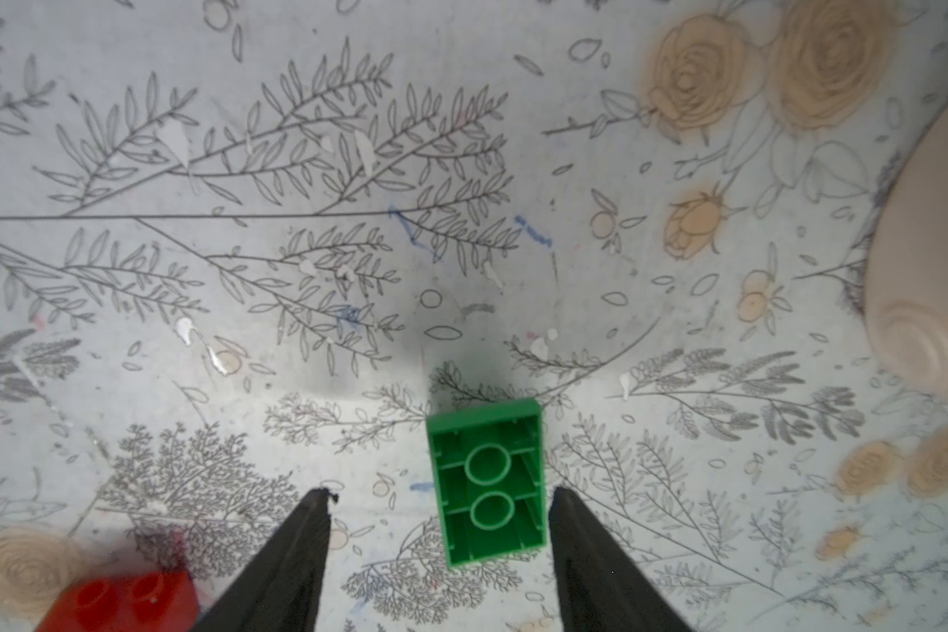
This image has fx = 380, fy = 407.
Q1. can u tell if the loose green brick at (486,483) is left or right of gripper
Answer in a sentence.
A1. The lateral correction needed for the loose green brick at (486,483) is to the right.

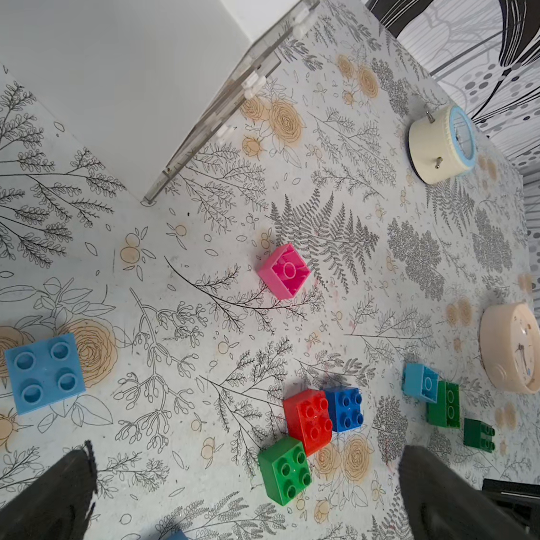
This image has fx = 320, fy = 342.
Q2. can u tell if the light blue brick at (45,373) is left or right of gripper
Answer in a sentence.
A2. The lateral correction needed for the light blue brick at (45,373) is to the left.

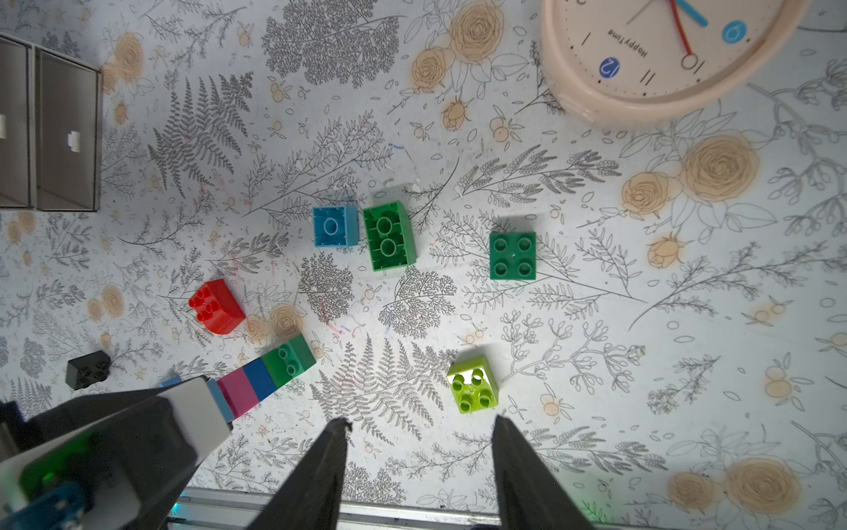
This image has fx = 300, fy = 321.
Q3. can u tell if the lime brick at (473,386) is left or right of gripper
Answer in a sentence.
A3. The lateral correction needed for the lime brick at (473,386) is to the right.

